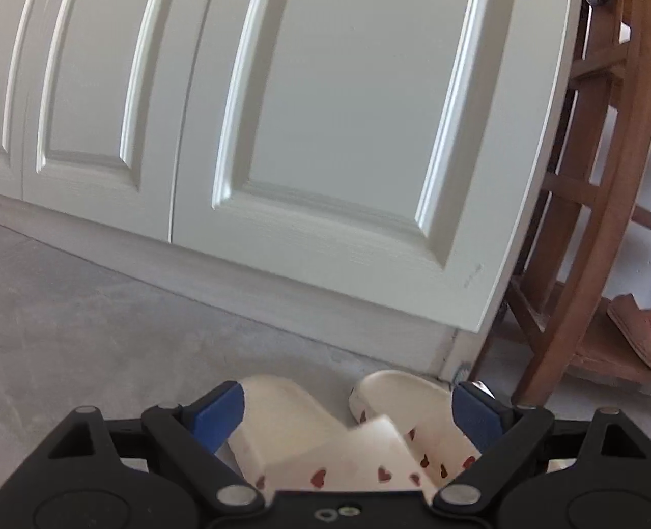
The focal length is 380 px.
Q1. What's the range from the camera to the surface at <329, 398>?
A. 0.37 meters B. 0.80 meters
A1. A. 0.37 meters

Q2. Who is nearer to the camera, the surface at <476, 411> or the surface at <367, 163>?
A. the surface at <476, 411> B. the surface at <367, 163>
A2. A. the surface at <476, 411>

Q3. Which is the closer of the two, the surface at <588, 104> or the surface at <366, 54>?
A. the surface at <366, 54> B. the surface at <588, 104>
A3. A. the surface at <366, 54>

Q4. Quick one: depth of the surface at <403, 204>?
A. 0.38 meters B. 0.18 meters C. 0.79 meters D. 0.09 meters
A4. A. 0.38 meters

